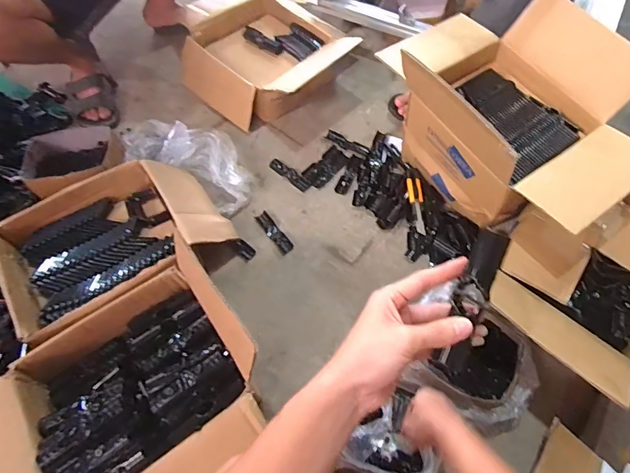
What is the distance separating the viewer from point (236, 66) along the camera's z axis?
4.210 ft

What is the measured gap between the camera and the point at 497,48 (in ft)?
3.062

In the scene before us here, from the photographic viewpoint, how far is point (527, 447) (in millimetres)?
763

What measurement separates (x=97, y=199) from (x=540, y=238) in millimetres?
975

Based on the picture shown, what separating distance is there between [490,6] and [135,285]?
3.310 feet

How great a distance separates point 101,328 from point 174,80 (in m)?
0.791

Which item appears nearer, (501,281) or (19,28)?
(501,281)

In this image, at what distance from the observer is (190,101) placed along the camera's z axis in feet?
4.282

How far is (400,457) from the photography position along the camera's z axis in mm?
746

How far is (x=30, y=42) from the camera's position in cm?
105.2

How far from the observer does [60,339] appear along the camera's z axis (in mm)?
825

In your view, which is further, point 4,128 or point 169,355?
point 4,128

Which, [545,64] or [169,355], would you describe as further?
[545,64]

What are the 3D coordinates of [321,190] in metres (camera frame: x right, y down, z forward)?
(0.022, -0.119, 1.081)

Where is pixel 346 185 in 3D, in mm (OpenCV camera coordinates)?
(85, -131, 1075)

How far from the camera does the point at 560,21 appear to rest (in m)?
0.831

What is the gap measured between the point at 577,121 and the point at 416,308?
0.706 m

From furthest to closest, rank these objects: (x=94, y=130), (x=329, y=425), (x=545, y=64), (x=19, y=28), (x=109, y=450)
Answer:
(x=94, y=130) > (x=19, y=28) > (x=545, y=64) > (x=109, y=450) > (x=329, y=425)

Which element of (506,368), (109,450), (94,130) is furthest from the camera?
(94,130)

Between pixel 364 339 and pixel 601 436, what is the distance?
0.654m

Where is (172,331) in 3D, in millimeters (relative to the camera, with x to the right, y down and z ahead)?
(-247, 165, 800)

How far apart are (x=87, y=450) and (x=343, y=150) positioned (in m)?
0.814

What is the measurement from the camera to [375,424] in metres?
0.787
